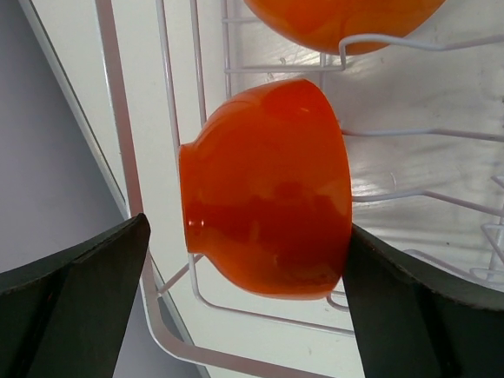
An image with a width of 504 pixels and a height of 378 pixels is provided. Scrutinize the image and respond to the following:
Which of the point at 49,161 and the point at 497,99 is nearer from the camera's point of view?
the point at 497,99

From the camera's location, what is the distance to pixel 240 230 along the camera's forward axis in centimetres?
12.1

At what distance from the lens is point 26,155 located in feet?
0.925

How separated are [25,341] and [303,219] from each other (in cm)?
8.3

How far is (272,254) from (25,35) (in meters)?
0.316

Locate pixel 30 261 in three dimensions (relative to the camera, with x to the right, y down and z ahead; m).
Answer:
(-0.176, 0.057, 0.269)

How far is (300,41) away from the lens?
0.516 ft

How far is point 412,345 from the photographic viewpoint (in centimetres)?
7.8

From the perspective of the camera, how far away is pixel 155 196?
11.91 inches

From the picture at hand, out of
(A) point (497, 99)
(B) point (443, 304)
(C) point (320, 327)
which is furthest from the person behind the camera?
(C) point (320, 327)

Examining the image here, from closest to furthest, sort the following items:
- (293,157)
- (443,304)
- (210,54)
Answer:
(443,304) → (293,157) → (210,54)

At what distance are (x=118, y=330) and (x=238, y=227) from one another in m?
0.056

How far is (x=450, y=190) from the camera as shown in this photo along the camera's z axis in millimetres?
224

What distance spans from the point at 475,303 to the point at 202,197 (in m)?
0.087

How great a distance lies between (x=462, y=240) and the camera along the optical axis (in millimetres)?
233

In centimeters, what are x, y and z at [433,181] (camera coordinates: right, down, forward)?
(12.2, -0.5, 22.6)

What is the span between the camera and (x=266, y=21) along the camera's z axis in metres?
0.155

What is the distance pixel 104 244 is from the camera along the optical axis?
0.110 meters

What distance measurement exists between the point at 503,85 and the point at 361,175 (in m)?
0.097

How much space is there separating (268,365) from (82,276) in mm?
118

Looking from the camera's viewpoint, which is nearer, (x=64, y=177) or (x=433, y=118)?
(x=433, y=118)

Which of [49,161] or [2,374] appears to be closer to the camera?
[2,374]

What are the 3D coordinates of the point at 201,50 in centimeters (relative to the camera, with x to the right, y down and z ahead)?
(-3.6, -9.9, 24.2)
